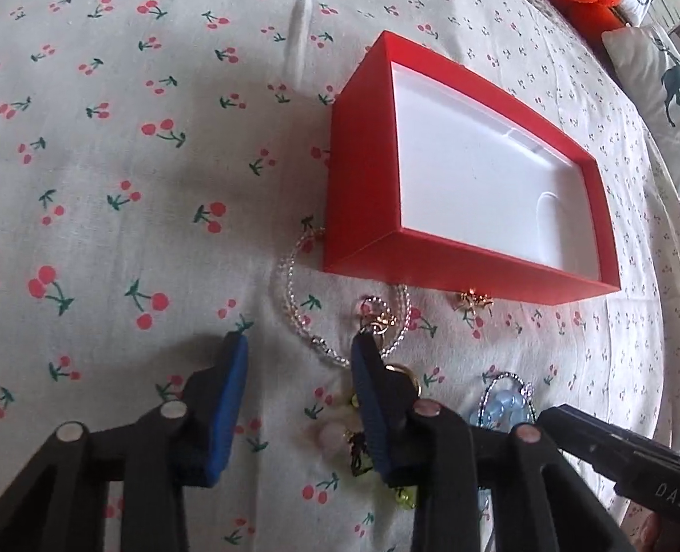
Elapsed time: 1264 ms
From where this photo was taken, how far away is pixel (166, 233), in millimetres? Answer in a sentence. Its depth is about 114 millimeters.
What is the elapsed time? 1264 ms
Camera-to-open red box at (363, 170) range, in millimetres? Tell me briefly. Somewhere near 125 millimeters.
How much farther off is pixel (244, 3) than pixel (56, 133), in millimetres? Tell me briefly. by 53 millimeters
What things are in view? An open box, some beaded jewelry, a patterned cloth, part of a pillow and a dark gripper are in view.
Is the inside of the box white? Yes, the inside of the box is white.
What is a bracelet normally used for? It is worn around the wrist as decoration.
Pixel (465, 72) and pixel (131, 118): which one is nearer to the camera? Answer in a sentence. That's pixel (131, 118).
